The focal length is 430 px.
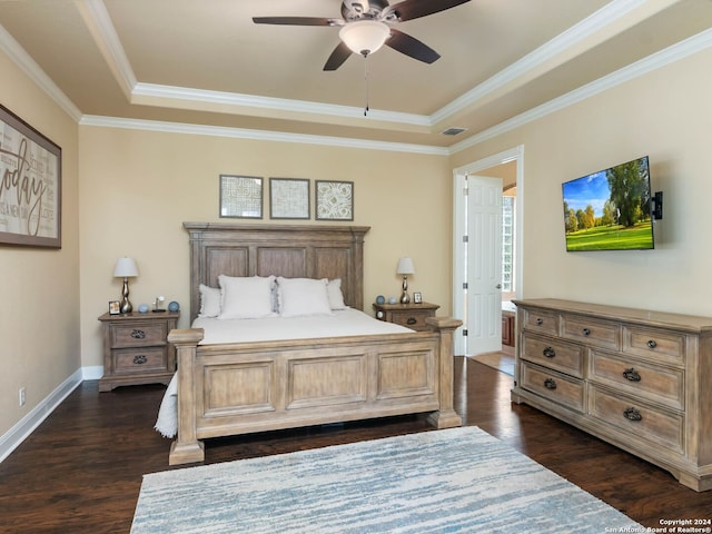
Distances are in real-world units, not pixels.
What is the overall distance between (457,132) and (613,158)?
1.93 meters

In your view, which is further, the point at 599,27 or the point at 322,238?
the point at 322,238

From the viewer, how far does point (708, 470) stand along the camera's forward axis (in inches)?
94.7

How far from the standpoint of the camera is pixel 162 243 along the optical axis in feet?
15.5

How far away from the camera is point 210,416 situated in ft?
9.34

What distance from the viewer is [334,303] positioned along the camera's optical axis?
15.5ft

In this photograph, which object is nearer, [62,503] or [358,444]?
[62,503]

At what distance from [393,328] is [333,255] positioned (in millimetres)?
1902

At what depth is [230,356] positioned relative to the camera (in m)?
2.87

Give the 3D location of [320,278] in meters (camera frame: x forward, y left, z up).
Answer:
(5.12, 0.42, -0.14)

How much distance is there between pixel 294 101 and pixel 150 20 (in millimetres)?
1717

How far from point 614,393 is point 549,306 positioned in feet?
2.61

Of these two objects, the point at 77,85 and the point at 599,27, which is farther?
the point at 77,85

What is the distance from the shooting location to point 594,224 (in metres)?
3.37

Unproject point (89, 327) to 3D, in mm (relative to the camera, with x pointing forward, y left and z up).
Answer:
(4551, 2833, -645)

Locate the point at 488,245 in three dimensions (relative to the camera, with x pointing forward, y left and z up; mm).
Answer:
(5750, -1786, 291)

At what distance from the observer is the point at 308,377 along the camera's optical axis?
307 centimetres

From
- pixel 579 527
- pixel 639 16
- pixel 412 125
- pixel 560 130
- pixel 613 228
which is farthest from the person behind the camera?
pixel 412 125

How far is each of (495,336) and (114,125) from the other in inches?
208

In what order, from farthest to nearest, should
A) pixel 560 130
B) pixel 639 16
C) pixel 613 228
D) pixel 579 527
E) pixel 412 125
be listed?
pixel 412 125
pixel 560 130
pixel 613 228
pixel 639 16
pixel 579 527

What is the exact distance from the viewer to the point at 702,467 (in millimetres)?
2402

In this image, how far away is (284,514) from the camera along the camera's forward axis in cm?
215

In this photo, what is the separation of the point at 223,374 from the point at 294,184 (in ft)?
9.30
